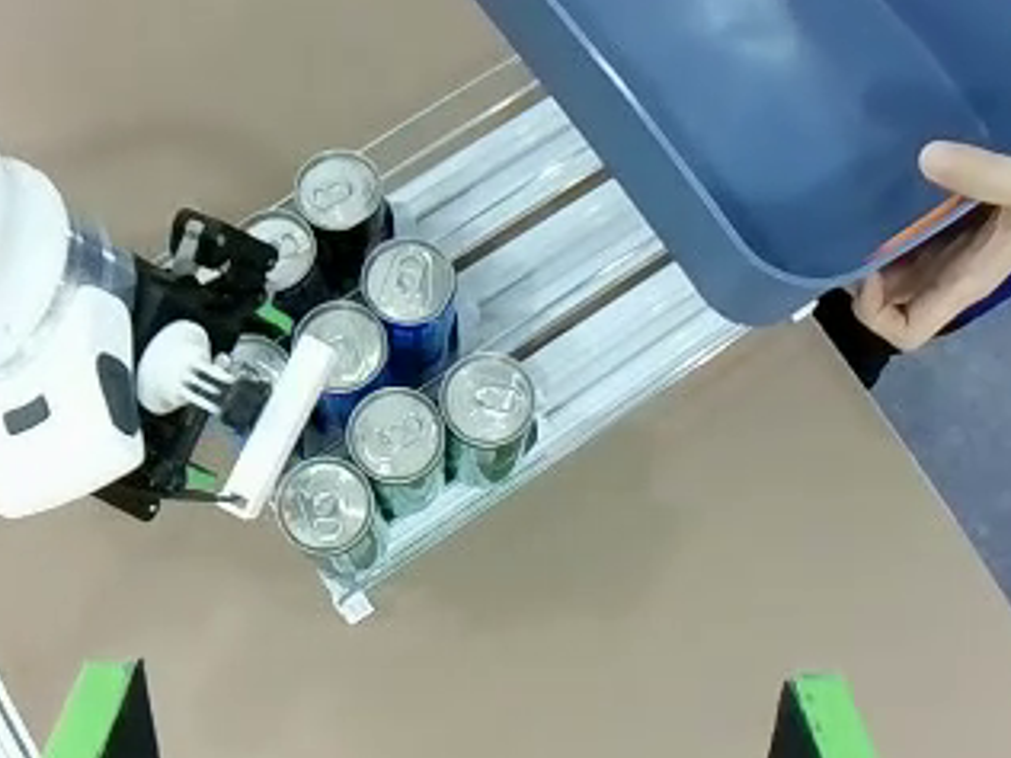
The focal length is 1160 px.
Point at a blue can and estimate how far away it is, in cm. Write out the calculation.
Position in the image: (414, 283)
Endpoints: (375, 313), (455, 313)
Apparent size = 455 - 375 = 80 px
Actual size: about 4.4 cm
Depth = focal length * actual size / apparent size = 1160 * 4.4 / 80 = 63.8 cm
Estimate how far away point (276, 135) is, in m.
0.810
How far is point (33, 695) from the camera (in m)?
0.709
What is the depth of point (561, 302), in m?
0.767
